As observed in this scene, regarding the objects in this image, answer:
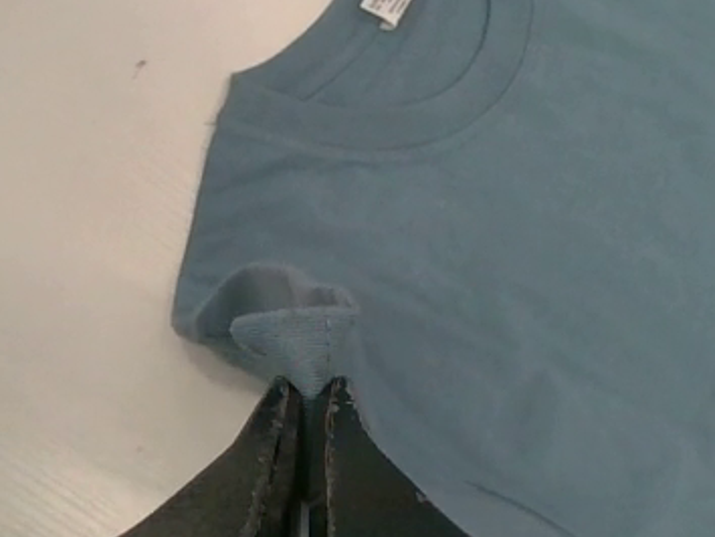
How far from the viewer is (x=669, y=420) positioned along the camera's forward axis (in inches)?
14.77

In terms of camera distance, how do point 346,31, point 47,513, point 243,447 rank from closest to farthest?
point 243,447
point 47,513
point 346,31

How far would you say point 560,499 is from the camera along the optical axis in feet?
1.195

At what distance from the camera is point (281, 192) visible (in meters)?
0.378

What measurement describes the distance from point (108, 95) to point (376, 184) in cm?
13.7

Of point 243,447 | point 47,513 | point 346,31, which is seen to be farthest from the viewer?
point 346,31

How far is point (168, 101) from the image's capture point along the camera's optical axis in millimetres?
383

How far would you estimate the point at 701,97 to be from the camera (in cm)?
40.5

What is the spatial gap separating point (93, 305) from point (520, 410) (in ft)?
0.670

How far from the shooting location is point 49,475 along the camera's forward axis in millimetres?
350

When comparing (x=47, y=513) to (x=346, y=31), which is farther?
(x=346, y=31)

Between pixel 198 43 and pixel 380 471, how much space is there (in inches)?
13.00

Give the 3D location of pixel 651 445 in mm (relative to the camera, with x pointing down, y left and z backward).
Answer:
(84, -140, -373)

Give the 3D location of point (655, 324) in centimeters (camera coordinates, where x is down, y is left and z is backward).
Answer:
(2.7, -14.5, -38.3)

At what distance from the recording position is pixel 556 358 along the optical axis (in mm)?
376

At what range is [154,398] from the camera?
35.9 cm

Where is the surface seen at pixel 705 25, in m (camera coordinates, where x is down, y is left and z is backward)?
(-0.129, -0.185, -0.413)

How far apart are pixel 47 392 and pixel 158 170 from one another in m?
0.114

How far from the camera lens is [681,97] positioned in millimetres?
404

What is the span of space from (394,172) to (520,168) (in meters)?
0.063

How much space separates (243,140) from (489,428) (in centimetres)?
18.0

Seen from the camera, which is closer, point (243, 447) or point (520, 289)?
point (243, 447)

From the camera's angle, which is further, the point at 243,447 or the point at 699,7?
the point at 699,7
